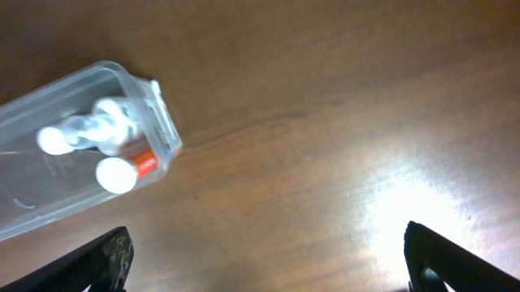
Is the white bottle right of the gripper or left of it?
Left
Is the gripper more to the left than the container at pixel (51, 187) is? Write 1 for yes and 0 for no.
0
Forward gap along the gripper's axis between gripper tips and the white bottle? I need it in centimetres. Round it.
17cm
Ignoring left-right and up-down, how far ahead of the fingers along the gripper's axis is the container at pixel (51, 187)? I need it in centimetres. Round it.
26cm
